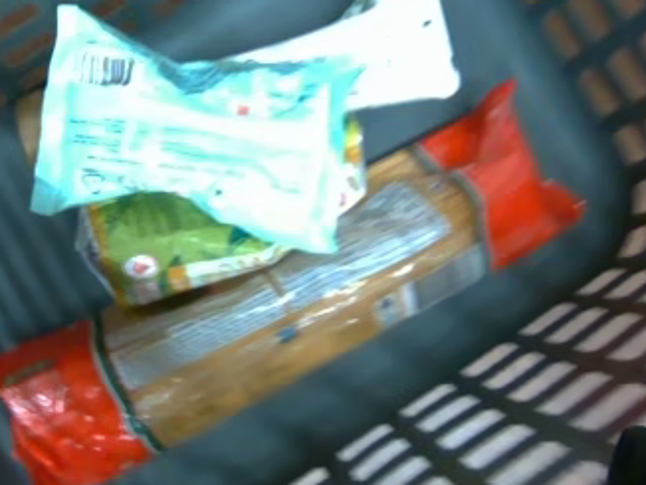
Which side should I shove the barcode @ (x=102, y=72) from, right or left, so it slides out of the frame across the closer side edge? Right.
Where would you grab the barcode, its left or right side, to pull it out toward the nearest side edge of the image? Left.
